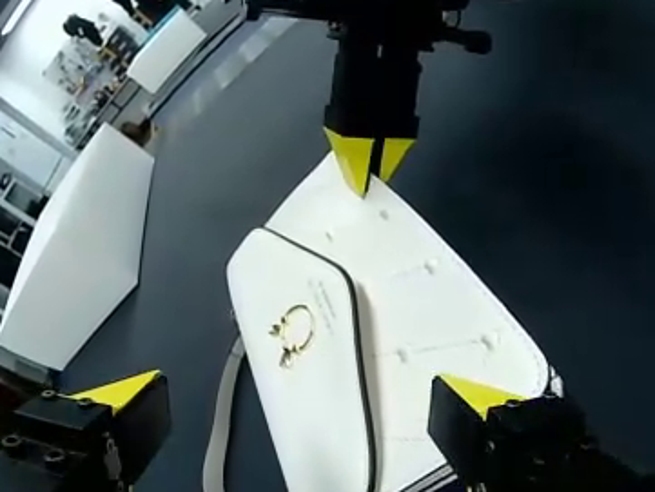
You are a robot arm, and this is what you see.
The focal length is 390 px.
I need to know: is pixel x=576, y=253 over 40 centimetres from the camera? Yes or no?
no
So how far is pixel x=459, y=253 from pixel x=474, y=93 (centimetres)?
14.9 centimetres
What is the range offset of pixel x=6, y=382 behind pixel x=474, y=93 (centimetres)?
195.9 centimetres
